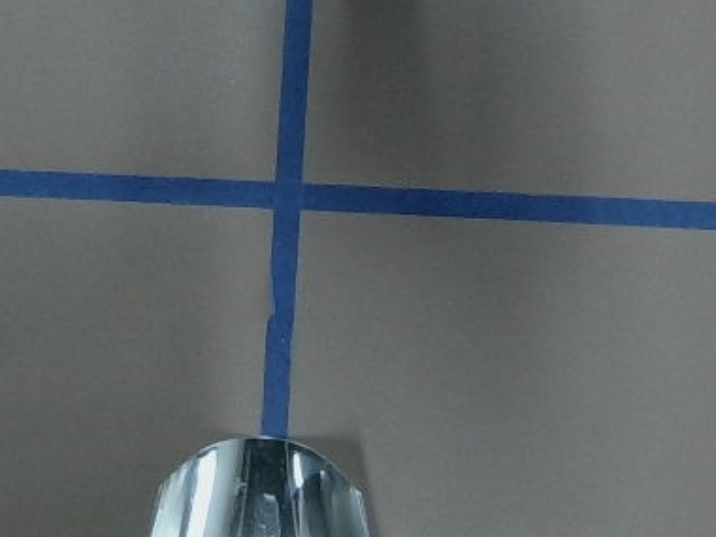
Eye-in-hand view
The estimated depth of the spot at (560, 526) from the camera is 331 mm.
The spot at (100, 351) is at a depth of 320 mm.
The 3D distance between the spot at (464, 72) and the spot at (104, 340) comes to 168 mm.
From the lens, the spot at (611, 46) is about 333 mm away.
